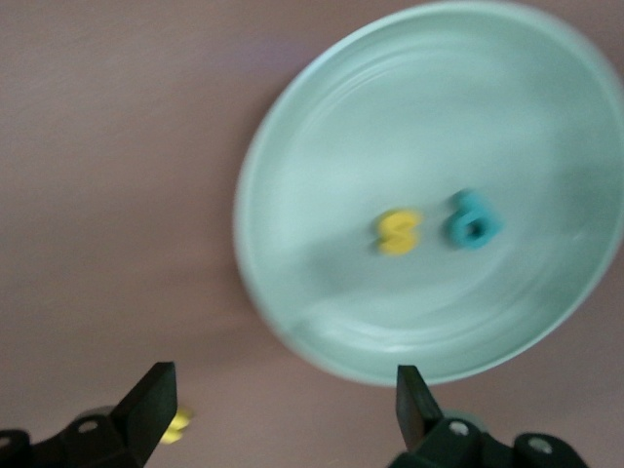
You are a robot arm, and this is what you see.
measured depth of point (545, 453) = 9.2 cm
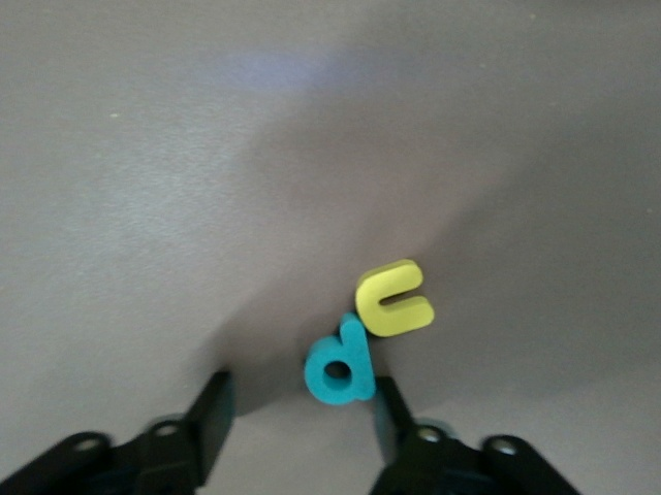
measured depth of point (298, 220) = 13.7 cm
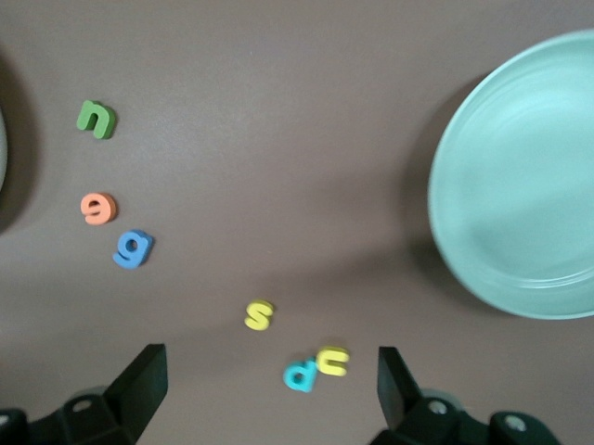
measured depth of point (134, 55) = 27.1 cm
